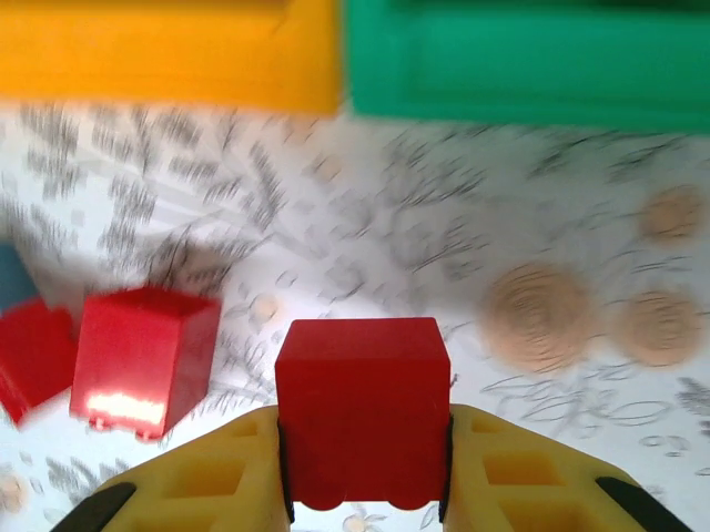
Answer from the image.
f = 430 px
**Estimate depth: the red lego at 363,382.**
7.7 centimetres.

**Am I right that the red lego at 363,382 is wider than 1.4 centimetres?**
Yes.

